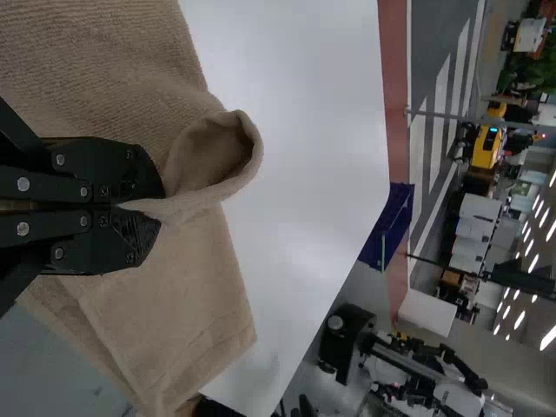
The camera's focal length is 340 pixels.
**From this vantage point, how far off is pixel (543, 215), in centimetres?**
801.0 centimetres

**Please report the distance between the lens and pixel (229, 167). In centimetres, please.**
30.5 centimetres

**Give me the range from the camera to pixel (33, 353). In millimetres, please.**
1049 millimetres

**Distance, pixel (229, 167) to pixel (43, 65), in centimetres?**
15.1 centimetres

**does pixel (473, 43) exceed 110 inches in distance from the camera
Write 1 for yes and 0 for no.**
1

